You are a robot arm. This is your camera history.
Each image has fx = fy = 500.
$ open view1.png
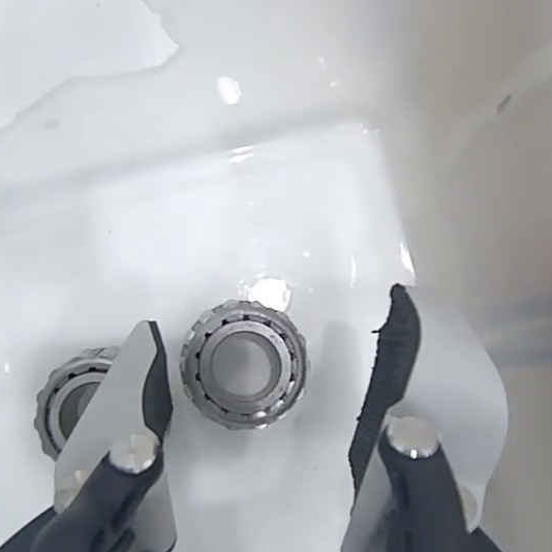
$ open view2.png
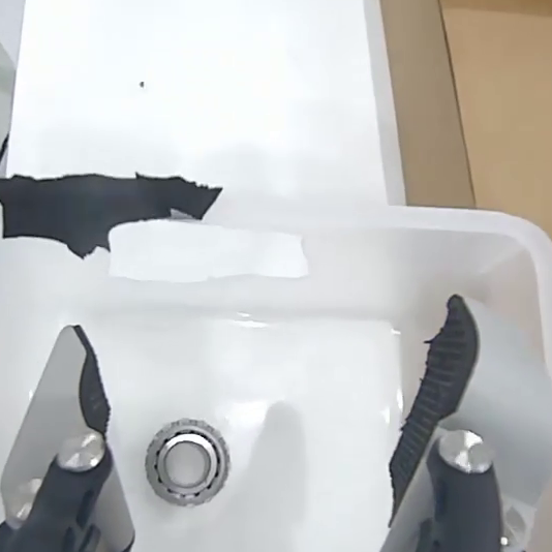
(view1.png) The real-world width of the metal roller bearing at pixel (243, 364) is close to 3.6 centimetres.
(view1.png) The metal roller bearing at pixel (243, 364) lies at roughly 14.1 centimetres from the camera.
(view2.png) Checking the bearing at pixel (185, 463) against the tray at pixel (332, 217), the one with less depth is the tray.
